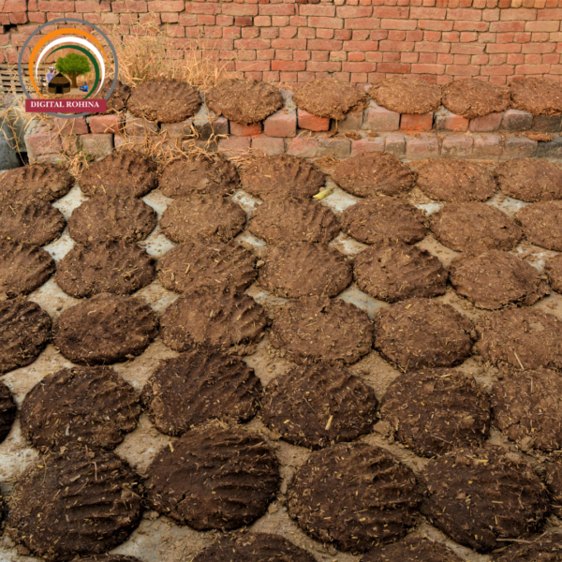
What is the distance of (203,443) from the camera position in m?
1.57

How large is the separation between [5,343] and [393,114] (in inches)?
90.7

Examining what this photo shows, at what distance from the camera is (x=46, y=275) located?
2.33 m

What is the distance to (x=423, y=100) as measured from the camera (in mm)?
3023

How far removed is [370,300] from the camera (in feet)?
7.23

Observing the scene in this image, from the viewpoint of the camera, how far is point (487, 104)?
9.87 ft

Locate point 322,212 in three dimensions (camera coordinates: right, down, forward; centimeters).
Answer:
(20, -33, 258)

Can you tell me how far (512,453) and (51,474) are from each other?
4.42ft

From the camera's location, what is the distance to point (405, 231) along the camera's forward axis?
2.48 metres

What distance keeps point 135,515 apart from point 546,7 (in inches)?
278

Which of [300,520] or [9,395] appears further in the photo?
[9,395]

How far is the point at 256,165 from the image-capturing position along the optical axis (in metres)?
2.90

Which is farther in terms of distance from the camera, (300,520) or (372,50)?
(372,50)

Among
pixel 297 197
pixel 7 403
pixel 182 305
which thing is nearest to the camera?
pixel 7 403

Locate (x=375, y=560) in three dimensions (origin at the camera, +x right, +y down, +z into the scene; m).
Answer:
(0.24, 0.70, 1.33)

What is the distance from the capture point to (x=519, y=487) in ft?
4.77

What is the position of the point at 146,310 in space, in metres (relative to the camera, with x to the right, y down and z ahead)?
(-0.54, 0.12, 2.11)

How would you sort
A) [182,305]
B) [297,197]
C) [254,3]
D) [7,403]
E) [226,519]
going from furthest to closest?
[254,3], [297,197], [182,305], [7,403], [226,519]

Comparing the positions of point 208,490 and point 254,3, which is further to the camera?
point 254,3

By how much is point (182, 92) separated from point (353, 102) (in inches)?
39.0

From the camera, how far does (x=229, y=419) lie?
67.3 inches

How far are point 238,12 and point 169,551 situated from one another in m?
6.35

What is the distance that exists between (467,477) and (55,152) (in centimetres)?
265
